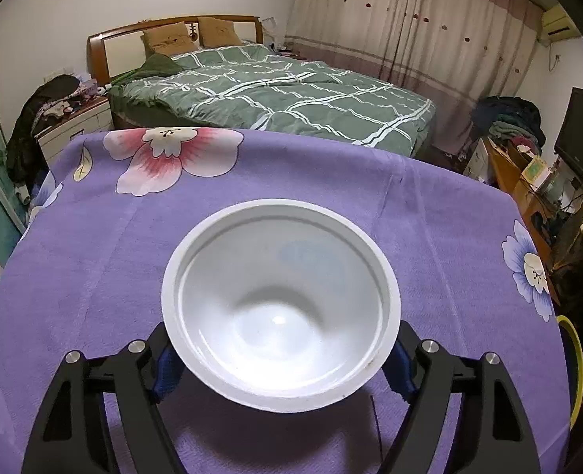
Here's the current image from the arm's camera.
Q1. Guess how far point <375, 257> is from the lens. Use centimetres. Number only.
A1. 11

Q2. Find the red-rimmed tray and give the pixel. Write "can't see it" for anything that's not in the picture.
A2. can't see it

Q3. Do you think point <190, 349> or point <439, 138> is closer to the camera?
A3. point <190, 349>

Q4. is the purple cloth at <85, 252> behind point <254, 172> depth-wise
Write "can't see it" for anything that's not in the picture.
A4. No

